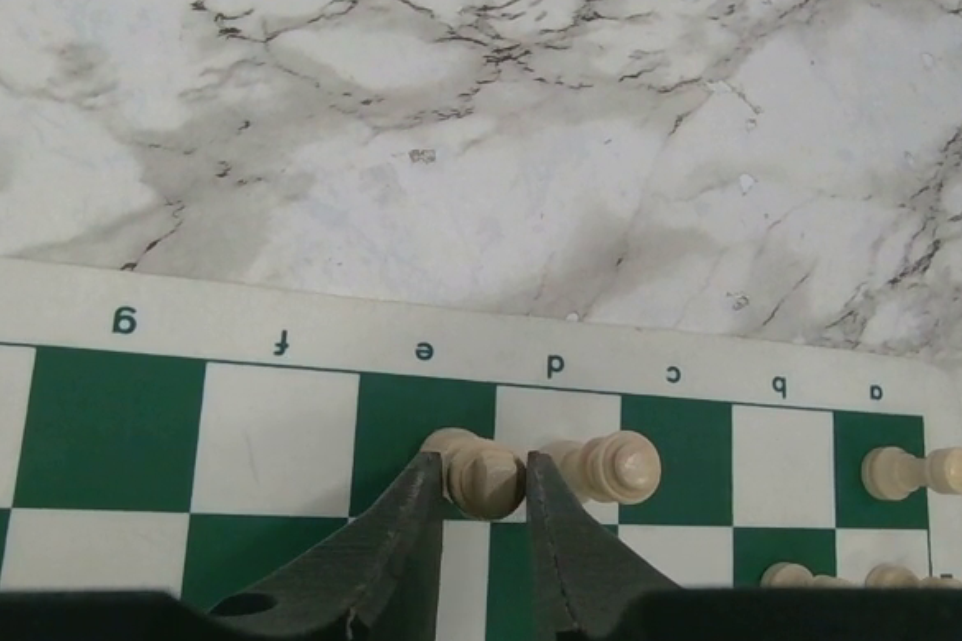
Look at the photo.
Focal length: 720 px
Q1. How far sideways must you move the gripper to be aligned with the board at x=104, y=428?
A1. Left 9.1 cm.

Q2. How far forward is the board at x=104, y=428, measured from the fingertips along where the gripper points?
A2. Approximately 1.7 cm.

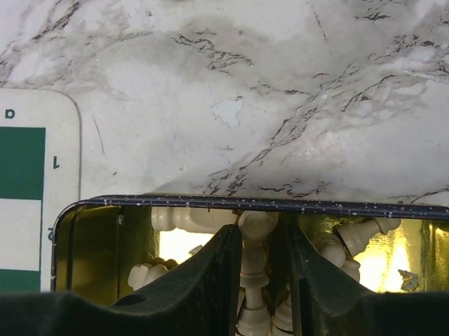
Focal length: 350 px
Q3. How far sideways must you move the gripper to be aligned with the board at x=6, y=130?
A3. Left 13.5 cm.

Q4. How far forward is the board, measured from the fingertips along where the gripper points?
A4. Approximately 5.7 cm.

